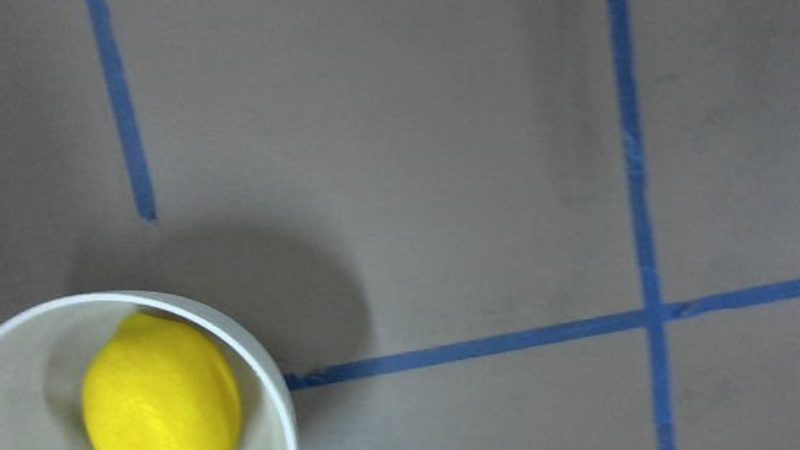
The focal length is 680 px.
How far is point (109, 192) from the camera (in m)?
0.334
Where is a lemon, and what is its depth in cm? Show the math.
Position in the image: (160, 397)
Endpoints: (87, 371), (237, 443)
Apparent span = √((237 - 87)² + (443 - 371)²) = 166 px
Physical span ≈ 7.5 cm
Distance = focal length · physical span / apparent span = 680 · 7.5 / 166 = 30.7 cm
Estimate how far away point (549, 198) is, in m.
0.342
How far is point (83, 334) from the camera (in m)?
0.331
